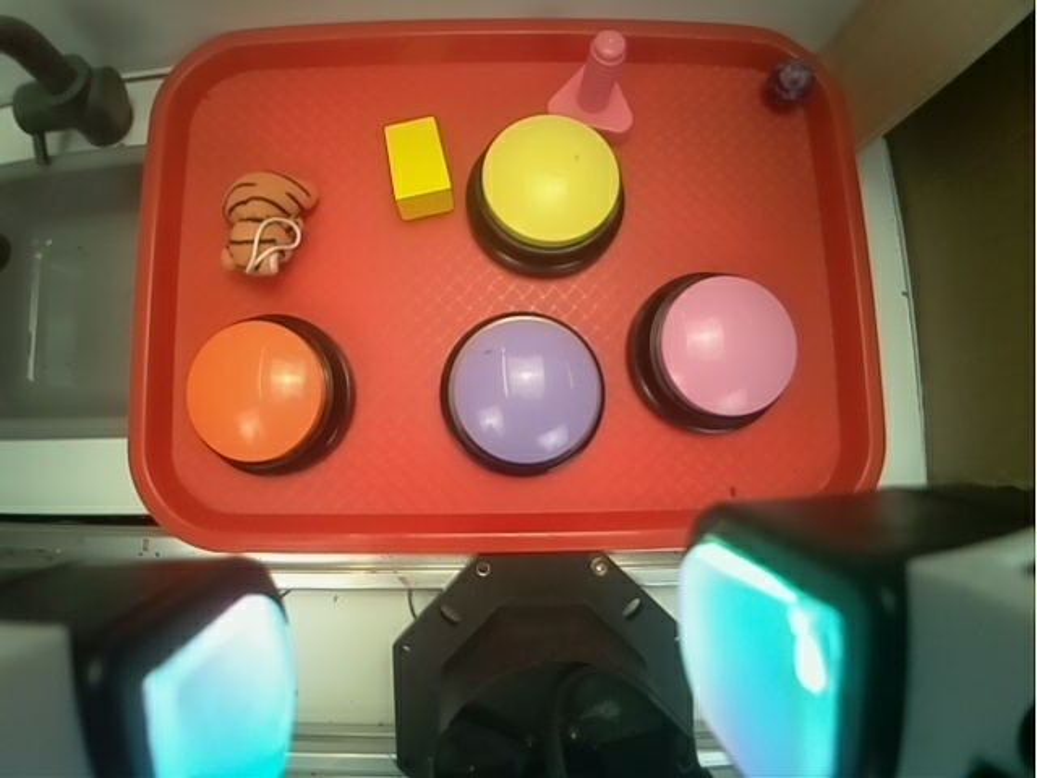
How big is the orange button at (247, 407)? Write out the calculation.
Actual size: about 6.9 cm
Edges: (224, 456), (287, 328)
Size in the image = sqrt((287 - 224)^2 + (456 - 328)^2) = 143 px
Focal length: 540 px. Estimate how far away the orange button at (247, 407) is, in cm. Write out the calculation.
Depth = focal length * actual size / size in the image = 540 * 6.9 / 143 = 26.1 cm
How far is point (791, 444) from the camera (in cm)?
29.3
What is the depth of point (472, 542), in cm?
27.5
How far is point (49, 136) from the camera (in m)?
0.312
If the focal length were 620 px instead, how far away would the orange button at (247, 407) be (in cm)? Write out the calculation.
Depth = focal length * actual size / size in the image = 620 * 6.9 / 143 = 29.9 cm
